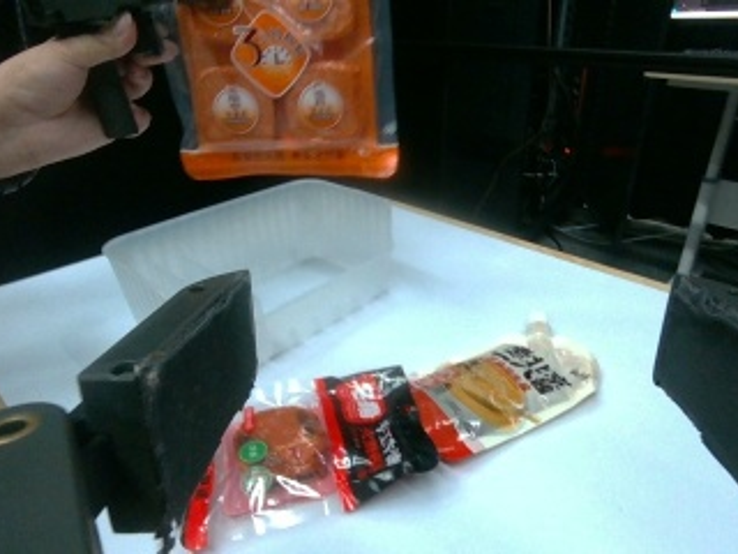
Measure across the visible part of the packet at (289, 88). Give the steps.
Physical size ~ 17.3 cm
Edges: (174, 90), (391, 87)
Apparent size = sqrt((391 - 174)**2 + (90 - 87)**2) = 217 px
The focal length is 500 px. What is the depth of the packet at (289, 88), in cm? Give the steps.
Distance = focal length * physical size / apparent size = 500 * 17.3 / 217 = 39.9 cm
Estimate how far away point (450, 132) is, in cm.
171.2
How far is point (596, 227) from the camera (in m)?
2.194
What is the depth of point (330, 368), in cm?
41.6
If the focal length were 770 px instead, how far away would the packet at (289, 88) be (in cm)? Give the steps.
Distance = focal length * physical size / apparent size = 770 * 17.3 / 217 = 61.4 cm
